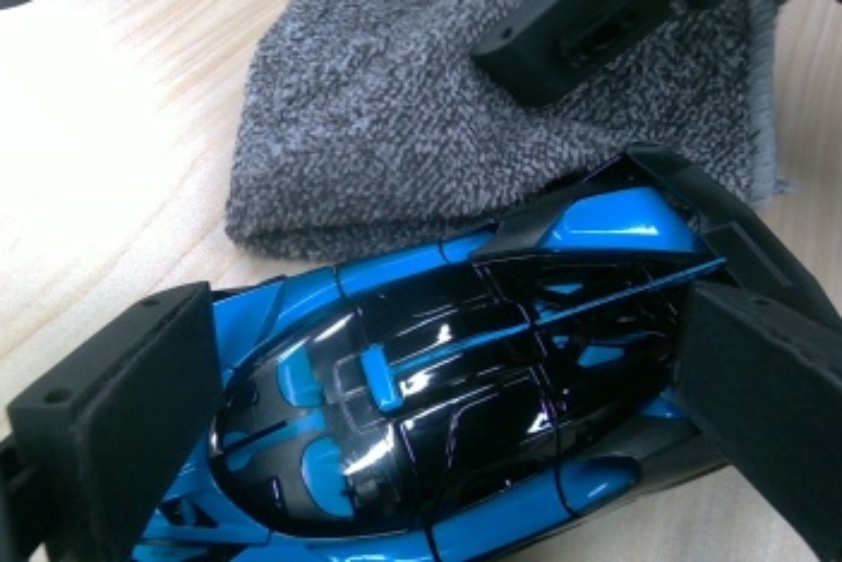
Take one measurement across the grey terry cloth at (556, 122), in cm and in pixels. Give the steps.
Physical span ≈ 13.7 cm
Endpoints: (243, 122), (771, 122)
Apparent span = 771 − 243 = 528 px
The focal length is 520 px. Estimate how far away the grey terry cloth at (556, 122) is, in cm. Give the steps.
Depth = focal length × physical span ÷ apparent span = 520 × 13.7 ÷ 528 = 13.5 cm
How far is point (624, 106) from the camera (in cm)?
13.4
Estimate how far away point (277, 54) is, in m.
0.139
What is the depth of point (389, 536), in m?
0.085
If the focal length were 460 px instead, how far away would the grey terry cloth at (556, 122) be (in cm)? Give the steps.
Depth = focal length × physical span ÷ apparent span = 460 × 13.7 ÷ 528 = 11.9 cm
